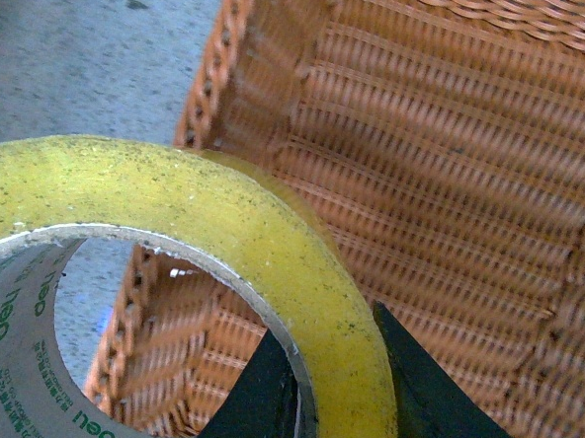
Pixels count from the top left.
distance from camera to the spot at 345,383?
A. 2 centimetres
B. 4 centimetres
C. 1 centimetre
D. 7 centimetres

D

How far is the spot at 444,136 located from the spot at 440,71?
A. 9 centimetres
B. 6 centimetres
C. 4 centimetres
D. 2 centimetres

C

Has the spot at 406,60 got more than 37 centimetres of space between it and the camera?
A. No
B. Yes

A

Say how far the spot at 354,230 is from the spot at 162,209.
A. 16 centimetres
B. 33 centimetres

A

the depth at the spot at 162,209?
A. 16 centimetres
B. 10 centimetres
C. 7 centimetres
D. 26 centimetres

C

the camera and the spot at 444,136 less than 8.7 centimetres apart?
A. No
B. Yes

A

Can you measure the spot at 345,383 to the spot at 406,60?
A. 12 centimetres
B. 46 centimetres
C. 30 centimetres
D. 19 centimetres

D

